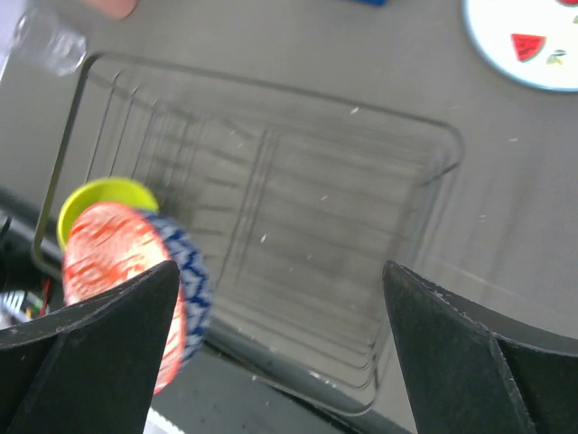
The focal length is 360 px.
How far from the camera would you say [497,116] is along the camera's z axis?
36.5 centimetres

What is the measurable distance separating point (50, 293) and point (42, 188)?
0.164m

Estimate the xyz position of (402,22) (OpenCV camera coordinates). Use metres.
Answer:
(0.129, -0.224, 0.398)

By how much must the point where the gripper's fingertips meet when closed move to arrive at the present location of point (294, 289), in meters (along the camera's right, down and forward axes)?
(0.011, 0.063, 0.274)

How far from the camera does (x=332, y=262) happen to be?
0.411 m

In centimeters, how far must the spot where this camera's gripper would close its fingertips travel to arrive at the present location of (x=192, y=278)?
6.1

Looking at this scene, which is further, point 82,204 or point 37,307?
point 37,307

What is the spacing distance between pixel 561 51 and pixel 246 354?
0.473 metres

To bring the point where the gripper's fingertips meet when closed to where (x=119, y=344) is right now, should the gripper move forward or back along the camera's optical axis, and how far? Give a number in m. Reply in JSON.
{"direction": "back", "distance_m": 0.054}

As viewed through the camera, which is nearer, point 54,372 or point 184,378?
point 54,372

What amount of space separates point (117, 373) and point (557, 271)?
0.398m

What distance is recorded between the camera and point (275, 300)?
0.430 meters

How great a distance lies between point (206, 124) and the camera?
468 mm

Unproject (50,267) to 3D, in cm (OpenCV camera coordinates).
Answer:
(-35.4, 7.0, 51.9)

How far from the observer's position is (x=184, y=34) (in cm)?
48.4

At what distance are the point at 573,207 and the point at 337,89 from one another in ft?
0.897

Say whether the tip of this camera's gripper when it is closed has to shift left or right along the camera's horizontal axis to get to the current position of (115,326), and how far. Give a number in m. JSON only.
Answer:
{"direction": "left", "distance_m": 0.042}

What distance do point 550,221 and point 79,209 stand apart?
49.0 cm

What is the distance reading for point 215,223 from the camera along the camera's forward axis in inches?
18.05

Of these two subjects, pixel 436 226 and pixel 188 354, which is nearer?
pixel 188 354

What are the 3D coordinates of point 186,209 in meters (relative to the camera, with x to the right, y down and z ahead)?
(-0.137, -0.014, 0.472)

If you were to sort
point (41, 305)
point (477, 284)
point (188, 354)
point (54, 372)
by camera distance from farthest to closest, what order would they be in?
1. point (41, 305)
2. point (477, 284)
3. point (188, 354)
4. point (54, 372)

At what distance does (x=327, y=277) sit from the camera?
412mm

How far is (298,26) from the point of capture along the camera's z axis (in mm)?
435

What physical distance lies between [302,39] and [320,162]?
156mm

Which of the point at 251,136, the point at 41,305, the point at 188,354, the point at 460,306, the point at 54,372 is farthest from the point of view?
the point at 41,305

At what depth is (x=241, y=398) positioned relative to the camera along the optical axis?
434 millimetres
